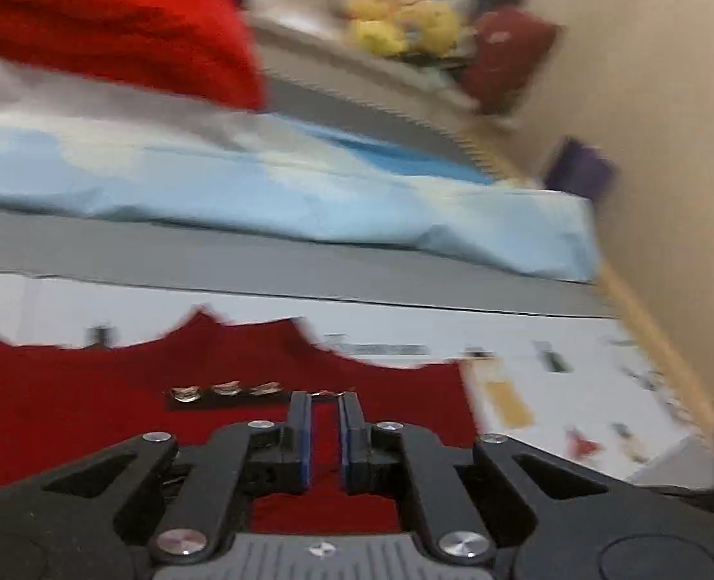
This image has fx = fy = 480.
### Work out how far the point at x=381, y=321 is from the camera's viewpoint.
Depth: 579mm.

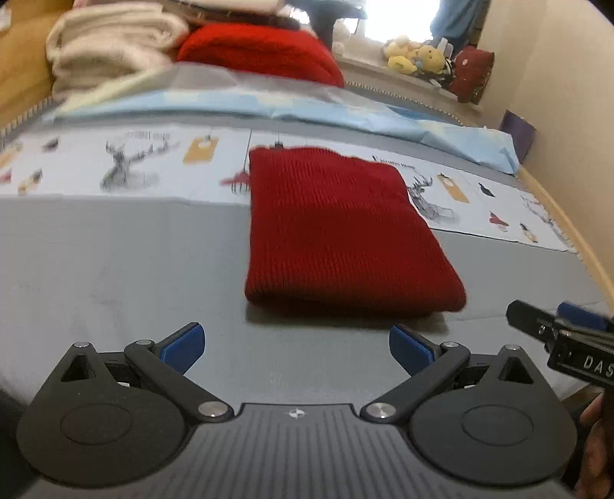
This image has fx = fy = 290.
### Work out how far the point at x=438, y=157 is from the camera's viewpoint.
Depth: 804mm.

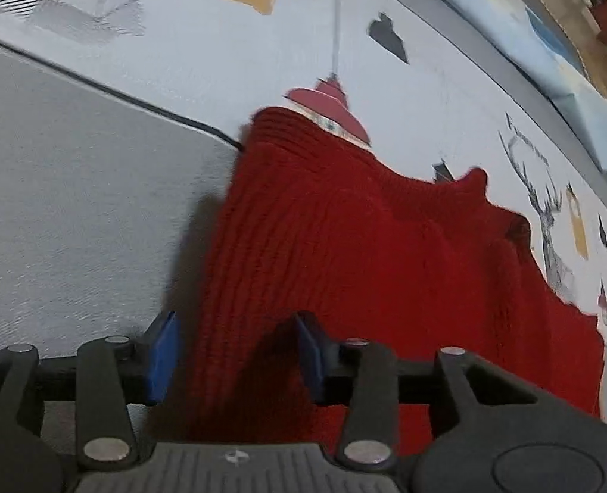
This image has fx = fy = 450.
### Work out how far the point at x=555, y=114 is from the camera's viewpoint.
Depth: 752mm.

